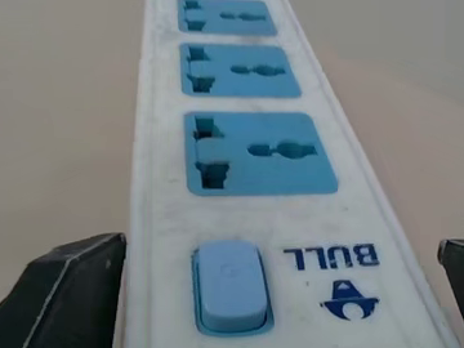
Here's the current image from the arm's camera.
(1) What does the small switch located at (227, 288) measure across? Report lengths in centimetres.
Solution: 1.3 cm
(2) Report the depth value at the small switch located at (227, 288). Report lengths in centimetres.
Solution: 8.8 cm
